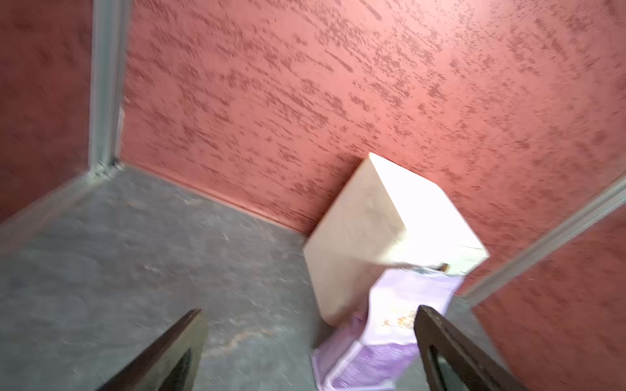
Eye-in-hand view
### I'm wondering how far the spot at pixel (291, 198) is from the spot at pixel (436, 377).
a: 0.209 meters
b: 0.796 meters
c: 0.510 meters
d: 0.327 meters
c

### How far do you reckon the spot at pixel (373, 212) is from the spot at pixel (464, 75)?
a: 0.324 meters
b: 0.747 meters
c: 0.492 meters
a

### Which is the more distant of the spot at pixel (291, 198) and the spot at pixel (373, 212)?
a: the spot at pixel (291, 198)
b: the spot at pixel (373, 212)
a

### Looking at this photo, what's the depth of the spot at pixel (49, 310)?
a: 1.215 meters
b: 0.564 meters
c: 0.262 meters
c

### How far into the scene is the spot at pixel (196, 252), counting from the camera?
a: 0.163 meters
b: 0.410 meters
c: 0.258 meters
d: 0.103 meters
b

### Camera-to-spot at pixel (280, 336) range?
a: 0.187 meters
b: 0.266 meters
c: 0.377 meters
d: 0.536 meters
c

